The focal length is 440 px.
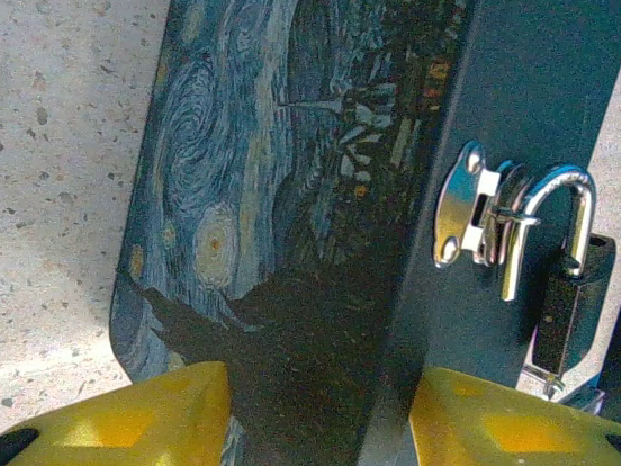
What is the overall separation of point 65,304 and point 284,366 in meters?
0.114

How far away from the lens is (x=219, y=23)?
0.394ft

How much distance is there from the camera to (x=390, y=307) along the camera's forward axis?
7.3cm

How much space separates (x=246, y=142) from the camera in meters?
0.105

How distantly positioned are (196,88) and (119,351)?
103mm

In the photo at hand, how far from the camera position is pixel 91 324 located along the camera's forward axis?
6.80 inches

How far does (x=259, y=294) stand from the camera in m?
0.099

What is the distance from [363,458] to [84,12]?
0.511 ft

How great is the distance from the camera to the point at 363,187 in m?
0.077

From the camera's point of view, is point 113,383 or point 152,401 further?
point 113,383

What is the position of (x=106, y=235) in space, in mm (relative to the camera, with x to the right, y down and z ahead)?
(-78, 1, 167)

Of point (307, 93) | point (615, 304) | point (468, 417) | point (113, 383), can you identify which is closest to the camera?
point (468, 417)

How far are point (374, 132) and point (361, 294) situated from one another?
0.028m

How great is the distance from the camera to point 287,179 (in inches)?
3.63

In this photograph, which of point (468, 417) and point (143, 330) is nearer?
point (468, 417)

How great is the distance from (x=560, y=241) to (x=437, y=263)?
2.11 inches

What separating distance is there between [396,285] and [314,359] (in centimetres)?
2.3

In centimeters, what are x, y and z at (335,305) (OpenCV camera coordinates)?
(0.5, 1.3, 8.1)

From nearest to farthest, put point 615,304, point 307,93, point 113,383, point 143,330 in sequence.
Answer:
point 307,93 → point 143,330 → point 113,383 → point 615,304

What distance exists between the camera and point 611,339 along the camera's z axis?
666 millimetres

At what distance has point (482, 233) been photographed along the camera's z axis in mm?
85

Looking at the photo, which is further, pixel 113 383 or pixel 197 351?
pixel 113 383

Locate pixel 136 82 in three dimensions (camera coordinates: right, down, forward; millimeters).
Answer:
(-64, -55, 159)
